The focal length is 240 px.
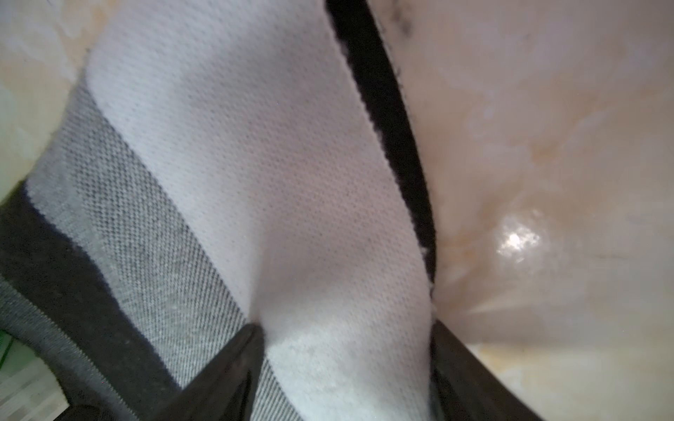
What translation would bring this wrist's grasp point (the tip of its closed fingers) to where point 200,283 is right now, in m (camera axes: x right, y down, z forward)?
(-0.059, -0.021, 0.005)

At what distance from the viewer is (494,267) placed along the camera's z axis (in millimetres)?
79

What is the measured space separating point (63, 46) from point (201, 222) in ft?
0.327

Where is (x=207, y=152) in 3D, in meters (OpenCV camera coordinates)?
(-0.041, -0.017, 0.075)

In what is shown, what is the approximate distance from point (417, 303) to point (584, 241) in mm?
51

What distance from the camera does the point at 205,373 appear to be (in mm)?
67

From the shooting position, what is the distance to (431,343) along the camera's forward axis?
86 millimetres

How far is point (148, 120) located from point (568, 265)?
0.448 feet

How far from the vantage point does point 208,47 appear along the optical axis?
0.209 ft

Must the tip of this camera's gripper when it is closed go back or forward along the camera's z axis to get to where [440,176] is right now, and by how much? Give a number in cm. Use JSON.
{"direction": "back", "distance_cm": 2.0}

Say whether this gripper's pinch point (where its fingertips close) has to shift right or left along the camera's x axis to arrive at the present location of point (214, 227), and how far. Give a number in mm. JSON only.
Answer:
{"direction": "left", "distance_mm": 46}

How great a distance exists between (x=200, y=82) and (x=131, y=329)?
0.136 metres

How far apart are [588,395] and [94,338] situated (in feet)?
0.813

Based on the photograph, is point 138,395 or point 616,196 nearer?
point 616,196

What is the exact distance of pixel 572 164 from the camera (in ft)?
0.210

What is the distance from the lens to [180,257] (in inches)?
3.84

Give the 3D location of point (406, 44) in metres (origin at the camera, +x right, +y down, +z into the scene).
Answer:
(0.020, -0.043, 0.067)

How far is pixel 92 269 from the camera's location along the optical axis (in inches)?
4.54

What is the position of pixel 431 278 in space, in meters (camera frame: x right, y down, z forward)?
(0.034, 0.023, 0.084)

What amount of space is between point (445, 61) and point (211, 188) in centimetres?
8.0

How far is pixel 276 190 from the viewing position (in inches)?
3.02

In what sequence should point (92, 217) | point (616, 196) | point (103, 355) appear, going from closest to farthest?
point (616, 196) < point (92, 217) < point (103, 355)

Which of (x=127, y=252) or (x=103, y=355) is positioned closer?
(x=127, y=252)

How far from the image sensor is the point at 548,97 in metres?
0.061

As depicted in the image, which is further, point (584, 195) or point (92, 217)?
point (92, 217)

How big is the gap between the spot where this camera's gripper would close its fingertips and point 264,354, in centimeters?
3.3

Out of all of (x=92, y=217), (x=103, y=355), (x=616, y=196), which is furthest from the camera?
(x=103, y=355)
